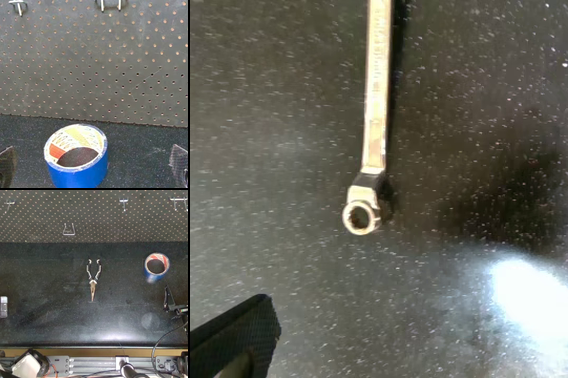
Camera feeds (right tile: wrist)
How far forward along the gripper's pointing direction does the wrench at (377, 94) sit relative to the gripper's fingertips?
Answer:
Estimated 99mm.
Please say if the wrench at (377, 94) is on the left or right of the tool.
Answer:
Left, as far as I can tell.
